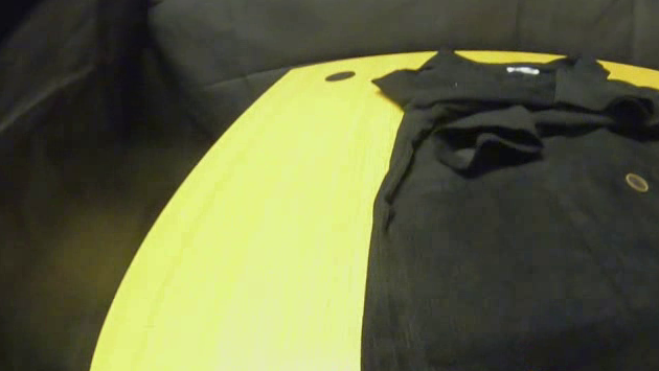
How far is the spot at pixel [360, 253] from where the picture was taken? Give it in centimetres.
Its depth is about 21.1 cm.
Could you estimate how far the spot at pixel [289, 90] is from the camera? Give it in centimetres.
About 59.2 cm from the camera.
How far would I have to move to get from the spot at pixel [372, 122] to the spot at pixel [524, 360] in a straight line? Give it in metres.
That's roughly 0.315 m.
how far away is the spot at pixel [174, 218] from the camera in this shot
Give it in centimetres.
I'd say 32.0 cm.
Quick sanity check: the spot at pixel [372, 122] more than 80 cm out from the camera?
No
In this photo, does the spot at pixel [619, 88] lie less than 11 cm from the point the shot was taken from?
No
